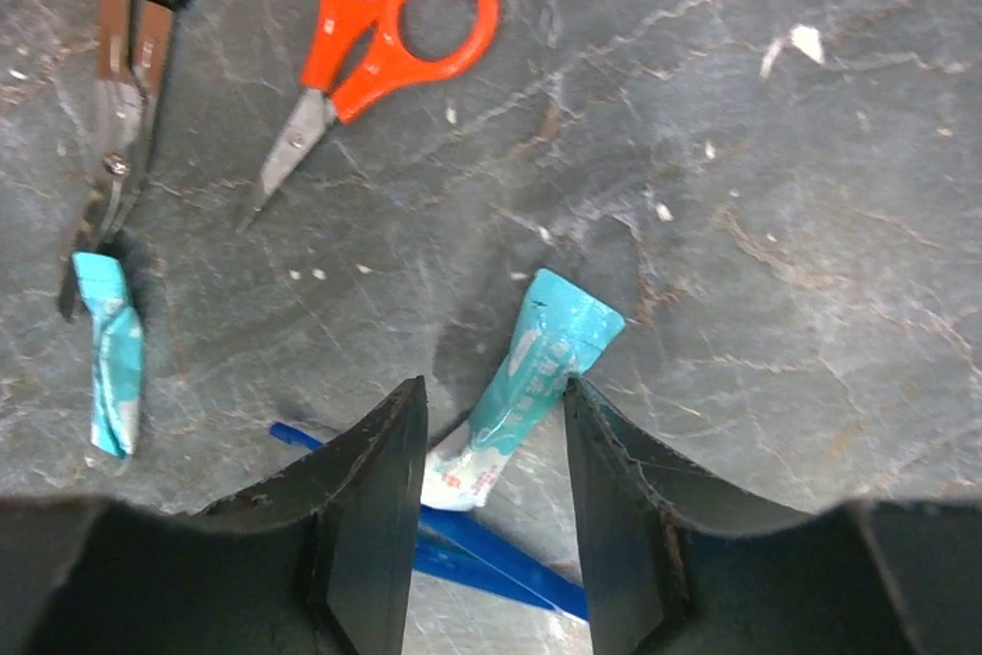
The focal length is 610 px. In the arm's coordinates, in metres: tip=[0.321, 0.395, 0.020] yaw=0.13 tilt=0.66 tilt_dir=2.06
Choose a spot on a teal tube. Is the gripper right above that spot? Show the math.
Teal tube: pixel (534, 363)
Where the gripper would land: (498, 384)
Offset right in the image: about 0.010 m
Offset up in the image: about 0.007 m
Image right, in the arm's axes = (cos(yaw), sin(yaw)) = (cos(0.13), sin(0.13)) = (0.992, 0.130)
Image up, in the arm's axes = (-sin(yaw), cos(yaw)) = (-0.130, 0.992)
Move = offset right * image right + offset up * image up = 0.010 * (0.992, 0.130) + 0.007 * (-0.130, 0.992) = (0.009, 0.008) m
Goal = tip + move = (0.321, 0.395) + (0.009, 0.008) = (0.330, 0.403) m
Length of the move = sqrt(0.009^2 + 0.008^2) = 0.012 m
Lined up (within 0.02 m)? 0.012 < 0.02, so yes
